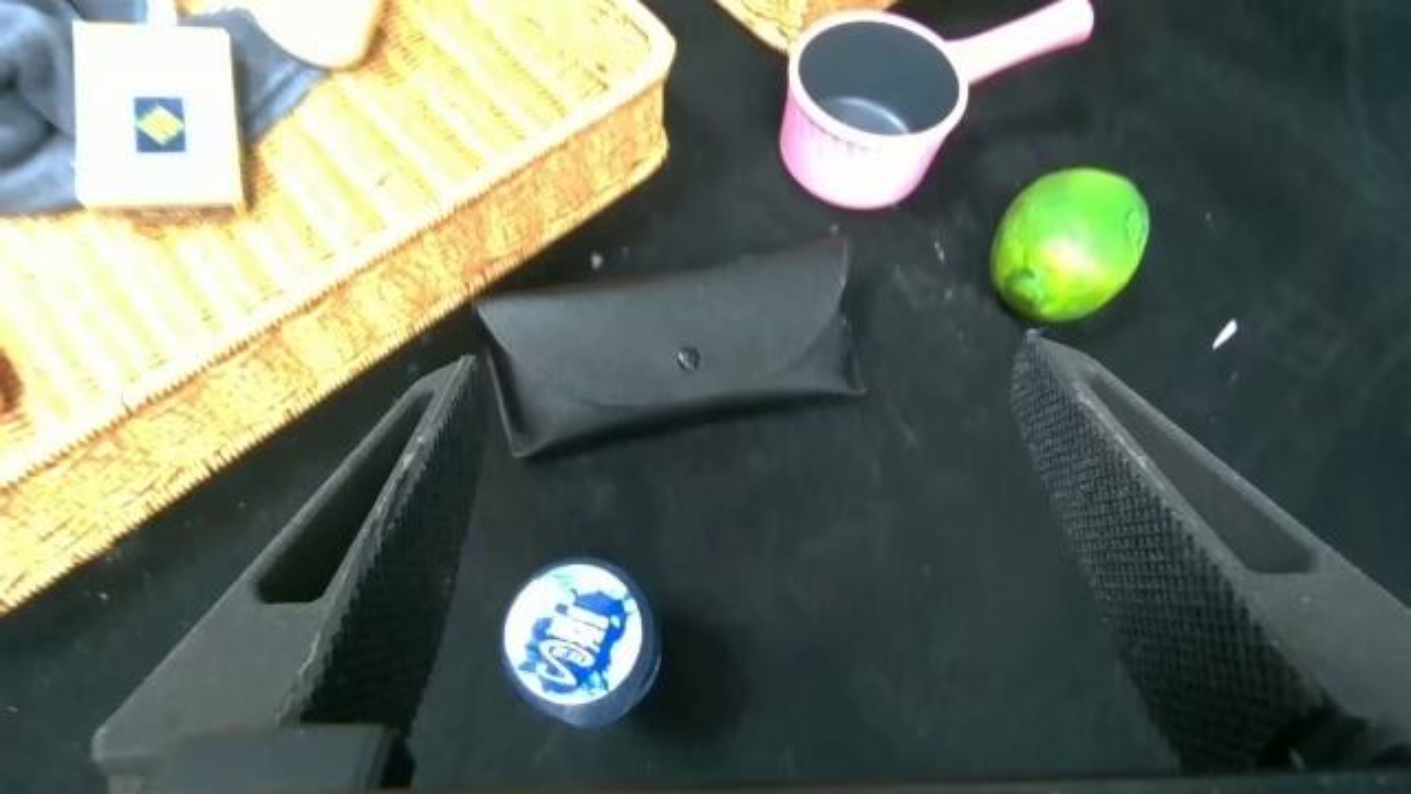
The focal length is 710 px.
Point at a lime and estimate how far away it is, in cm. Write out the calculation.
Pixel: (1070, 241)
Opposite edges: (1044, 320), (1094, 169)
Apparent size = √((1094 - 1044)² + (320 - 169)²) = 159 px
True size ≈ 7.1 cm
Distance = focal length · true size / apparent size = 710 · 7.1 / 159 = 31.7 cm
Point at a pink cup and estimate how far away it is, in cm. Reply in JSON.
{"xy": [878, 76], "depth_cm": 38.3}
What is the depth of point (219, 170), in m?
0.34
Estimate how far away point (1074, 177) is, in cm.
32.4
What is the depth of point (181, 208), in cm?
33.3
